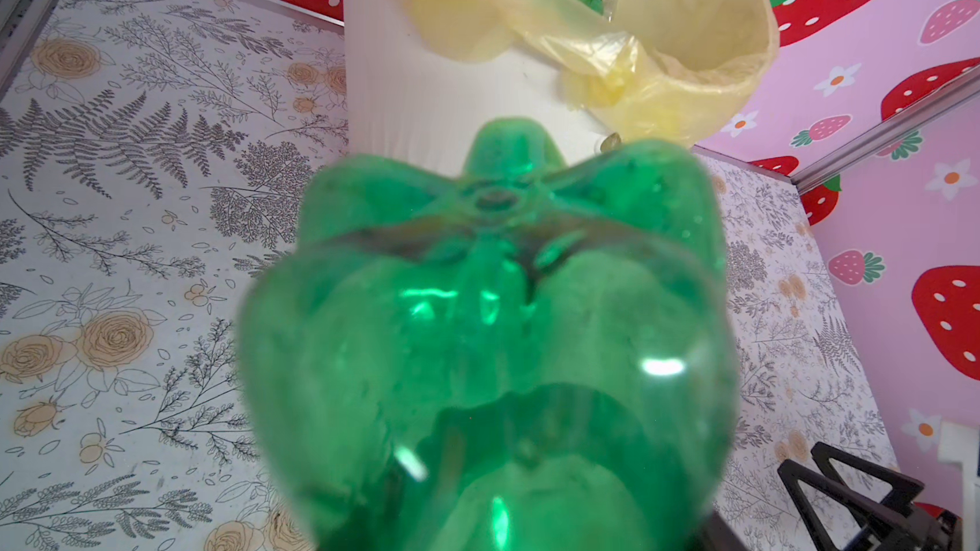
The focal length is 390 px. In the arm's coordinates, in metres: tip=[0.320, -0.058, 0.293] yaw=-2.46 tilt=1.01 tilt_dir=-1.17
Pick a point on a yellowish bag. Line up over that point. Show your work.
Yellowish bag: pixel (664, 70)
Going straight down, the gripper lands at: (390, 478)
Offset right in the picture ≈ 0.053 m
Offset up in the picture ≈ 0.141 m
Picture right, in the arm's axes = (cos(yaw), sin(yaw)) = (cos(-2.46), sin(-2.46)) = (-0.777, -0.630)
Picture up, in the arm's axes = (-sin(yaw), cos(yaw)) = (0.630, -0.777)
Move = offset right × picture right + offset up × picture up = 0.053 × (-0.777, -0.630) + 0.141 × (0.630, -0.777) = (0.048, -0.143) m
Target = tip + move = (0.320, -0.058) + (0.048, -0.143) = (0.368, -0.201) m
Length of the move = √(0.048² + (-0.143)²) = 0.151 m
Already lined up (within 0.02 m)? 0.151 ≥ 0.02, so no
